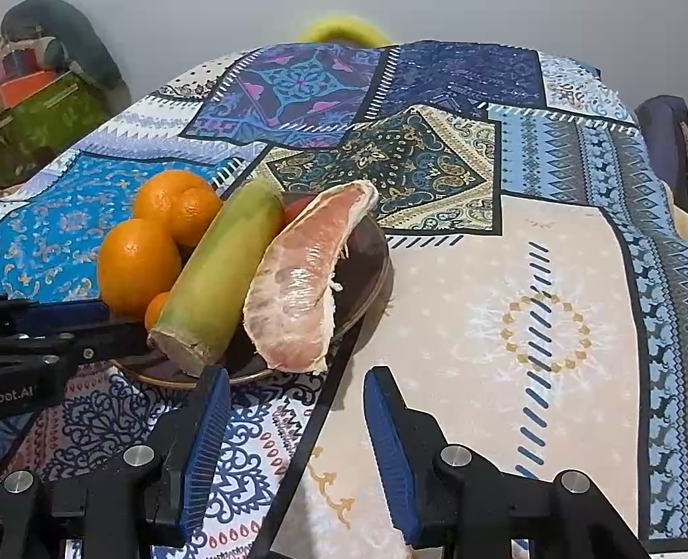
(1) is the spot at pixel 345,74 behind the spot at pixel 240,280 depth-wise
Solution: yes
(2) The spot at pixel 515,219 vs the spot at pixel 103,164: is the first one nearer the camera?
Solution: yes
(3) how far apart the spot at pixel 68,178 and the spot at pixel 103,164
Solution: 5.0 centimetres
